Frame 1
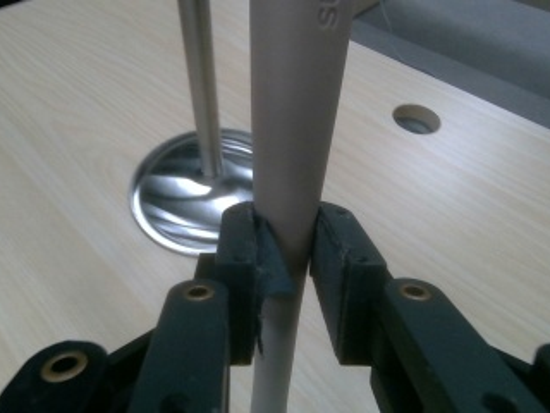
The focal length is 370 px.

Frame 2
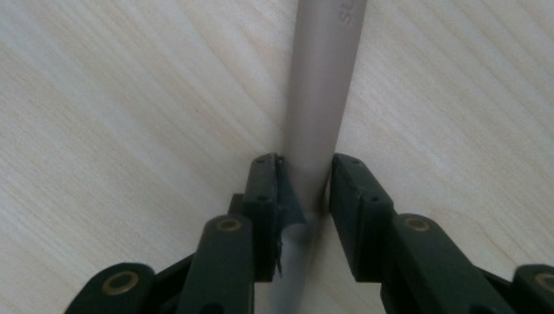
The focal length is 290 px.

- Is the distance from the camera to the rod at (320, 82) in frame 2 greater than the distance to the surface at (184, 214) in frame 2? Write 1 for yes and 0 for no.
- 0
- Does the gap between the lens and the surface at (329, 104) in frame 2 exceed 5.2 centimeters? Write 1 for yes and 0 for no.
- 1
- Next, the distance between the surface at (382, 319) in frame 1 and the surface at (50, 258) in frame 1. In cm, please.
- roughly 28.3 centimeters
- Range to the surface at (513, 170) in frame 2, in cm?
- It's 12.2 centimeters away.
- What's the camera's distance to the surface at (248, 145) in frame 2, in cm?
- It's about 11.9 centimeters away.
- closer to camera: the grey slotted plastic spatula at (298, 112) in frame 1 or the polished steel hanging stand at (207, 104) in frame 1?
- The grey slotted plastic spatula is closest.
